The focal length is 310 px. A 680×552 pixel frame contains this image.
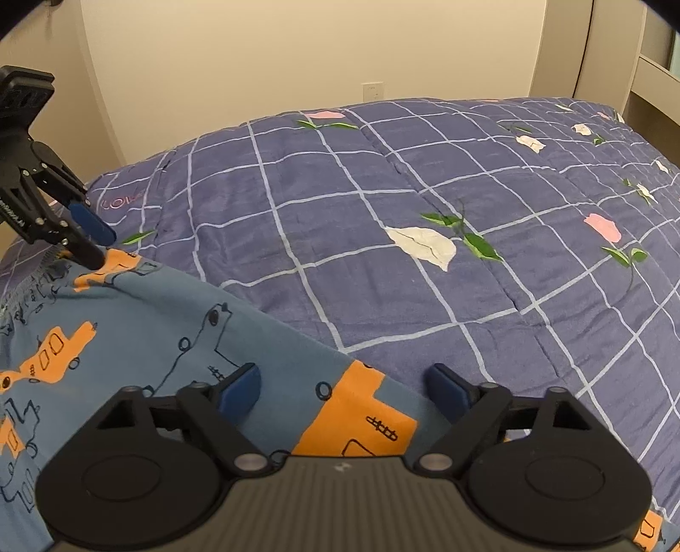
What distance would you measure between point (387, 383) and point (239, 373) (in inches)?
2.71

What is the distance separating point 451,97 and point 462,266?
1.353 metres

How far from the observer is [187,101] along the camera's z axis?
82.6 cm

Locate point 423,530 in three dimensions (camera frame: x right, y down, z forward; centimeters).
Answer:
(1.3, 3.8, 3.9)

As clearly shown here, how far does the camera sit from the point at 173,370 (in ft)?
0.505

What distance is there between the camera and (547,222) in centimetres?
22.6

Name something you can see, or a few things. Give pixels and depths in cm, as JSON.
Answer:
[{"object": "quilt", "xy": [425, 297], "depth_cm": 18.0}, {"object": "pants", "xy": [148, 322], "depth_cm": 17.2}, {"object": "socket", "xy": [373, 90], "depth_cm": 104.0}]

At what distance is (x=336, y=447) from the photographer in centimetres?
12.7

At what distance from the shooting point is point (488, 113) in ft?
1.256

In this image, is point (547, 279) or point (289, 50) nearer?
point (547, 279)

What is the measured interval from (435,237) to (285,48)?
1027 millimetres

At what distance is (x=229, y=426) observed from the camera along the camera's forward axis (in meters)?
0.068

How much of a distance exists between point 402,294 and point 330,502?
144mm

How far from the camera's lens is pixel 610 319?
0.168m

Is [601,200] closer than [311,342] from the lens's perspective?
No

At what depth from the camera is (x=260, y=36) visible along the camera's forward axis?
748 mm

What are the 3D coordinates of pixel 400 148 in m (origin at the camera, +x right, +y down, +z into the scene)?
(0.056, -0.145, 0.289)

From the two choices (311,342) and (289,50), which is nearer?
(311,342)
